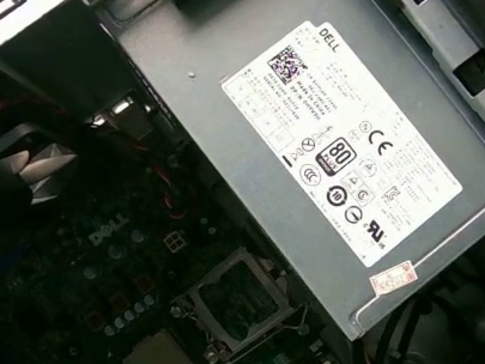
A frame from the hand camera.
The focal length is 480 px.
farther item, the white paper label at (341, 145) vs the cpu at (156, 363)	cpu
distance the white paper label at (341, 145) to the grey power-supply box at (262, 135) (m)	0.027
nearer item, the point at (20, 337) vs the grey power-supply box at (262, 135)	grey power-supply box at (262, 135)
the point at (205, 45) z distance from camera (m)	0.164
